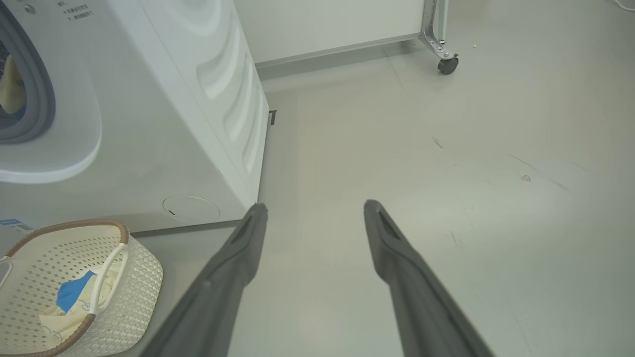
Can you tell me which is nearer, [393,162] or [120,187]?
[120,187]

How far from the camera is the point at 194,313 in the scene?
67 mm

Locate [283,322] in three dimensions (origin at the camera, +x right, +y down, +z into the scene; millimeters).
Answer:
(-65, 251, 430)

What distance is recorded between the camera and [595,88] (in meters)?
0.677

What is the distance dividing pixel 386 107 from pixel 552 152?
420mm

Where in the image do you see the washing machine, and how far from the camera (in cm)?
[148,124], 33.6 cm

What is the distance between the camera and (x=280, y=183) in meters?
0.628

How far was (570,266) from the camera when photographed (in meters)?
0.412

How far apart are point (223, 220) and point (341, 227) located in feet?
0.853

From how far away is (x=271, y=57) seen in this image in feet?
2.886

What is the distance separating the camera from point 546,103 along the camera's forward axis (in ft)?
2.186

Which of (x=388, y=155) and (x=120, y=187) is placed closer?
(x=120, y=187)

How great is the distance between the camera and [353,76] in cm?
88.3

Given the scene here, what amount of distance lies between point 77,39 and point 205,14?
0.229m

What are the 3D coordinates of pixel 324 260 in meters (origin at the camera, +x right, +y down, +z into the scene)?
(0.009, 0.160, 0.486)

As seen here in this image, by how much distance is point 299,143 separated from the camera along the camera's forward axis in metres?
0.708

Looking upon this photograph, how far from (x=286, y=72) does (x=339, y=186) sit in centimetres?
60.5

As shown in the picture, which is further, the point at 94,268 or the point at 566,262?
the point at 94,268
